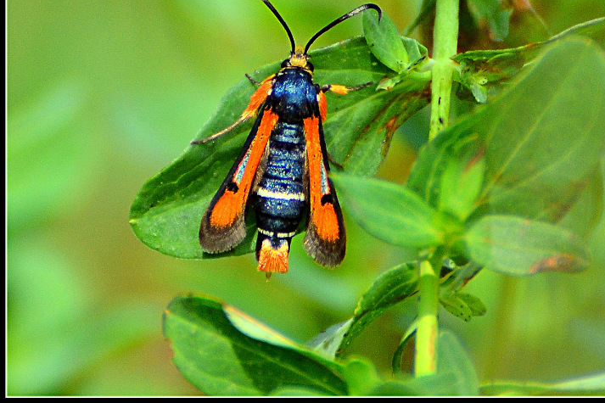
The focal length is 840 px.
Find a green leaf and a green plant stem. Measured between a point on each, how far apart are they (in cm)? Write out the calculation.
Green leaf: pixel (214, 159), depth ~ 4.9 cm
Green plant stem: pixel (438, 125), depth ~ 4.5 cm
Offset in the image plane ~ 1.3 cm
Depth offset = 4.9 - 4.5 = 0.4 cm
Distance = sqrt(offset in the image plane**2 + depth offset**2) = sqrt(1.3**2 + 0.4**2) = 1.4 cm
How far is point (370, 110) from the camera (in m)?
0.051
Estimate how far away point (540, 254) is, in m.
0.038
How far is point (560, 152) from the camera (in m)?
0.038
